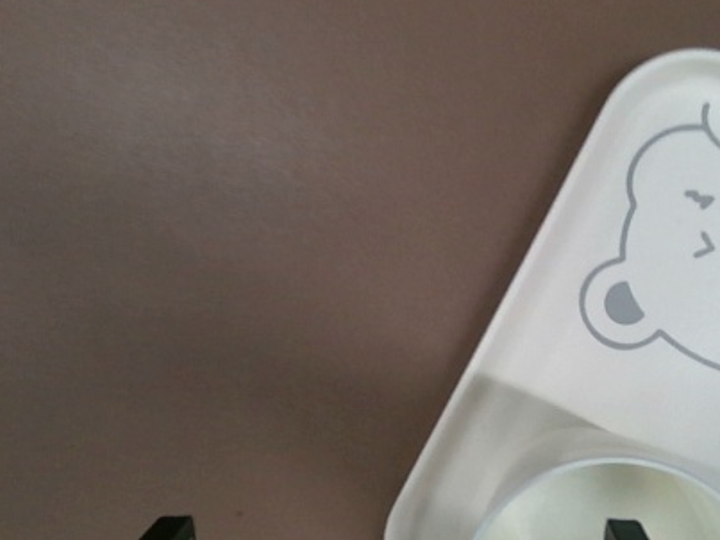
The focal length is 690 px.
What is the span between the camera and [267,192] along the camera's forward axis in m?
0.26

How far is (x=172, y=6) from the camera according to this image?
0.27 m

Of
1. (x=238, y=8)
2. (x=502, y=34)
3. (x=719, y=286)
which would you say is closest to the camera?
(x=719, y=286)

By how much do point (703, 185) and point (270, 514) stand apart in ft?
0.65

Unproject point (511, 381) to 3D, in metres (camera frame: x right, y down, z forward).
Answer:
(0.054, 0.040, 0.241)

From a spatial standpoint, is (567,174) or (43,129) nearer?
(567,174)

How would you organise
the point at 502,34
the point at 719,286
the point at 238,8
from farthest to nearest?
the point at 238,8
the point at 502,34
the point at 719,286

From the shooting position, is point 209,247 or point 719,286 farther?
point 209,247

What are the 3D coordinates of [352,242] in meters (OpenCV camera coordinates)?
(-0.002, -0.010, 0.257)

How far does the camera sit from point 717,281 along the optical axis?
227mm

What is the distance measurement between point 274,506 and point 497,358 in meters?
0.10

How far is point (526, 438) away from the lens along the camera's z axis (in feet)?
0.79

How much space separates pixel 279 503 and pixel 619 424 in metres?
0.13

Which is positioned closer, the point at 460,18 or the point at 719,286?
the point at 719,286

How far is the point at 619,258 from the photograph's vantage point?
9.21 inches

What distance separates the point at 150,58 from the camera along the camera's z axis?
0.27 metres

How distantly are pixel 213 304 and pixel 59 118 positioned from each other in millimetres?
94

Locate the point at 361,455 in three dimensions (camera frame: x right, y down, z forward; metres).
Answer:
(0.001, 0.068, 0.255)

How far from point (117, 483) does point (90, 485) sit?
0.43 inches

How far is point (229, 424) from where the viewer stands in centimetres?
26.6

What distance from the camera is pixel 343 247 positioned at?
258 mm

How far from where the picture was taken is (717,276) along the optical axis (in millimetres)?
227

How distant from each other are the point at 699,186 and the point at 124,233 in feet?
0.69
